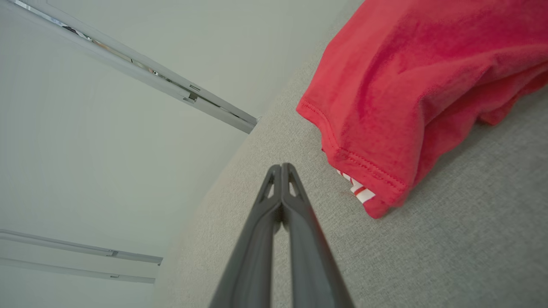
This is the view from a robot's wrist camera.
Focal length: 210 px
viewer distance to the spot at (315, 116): 214 mm.
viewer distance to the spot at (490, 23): 102 mm.
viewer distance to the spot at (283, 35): 649 mm.
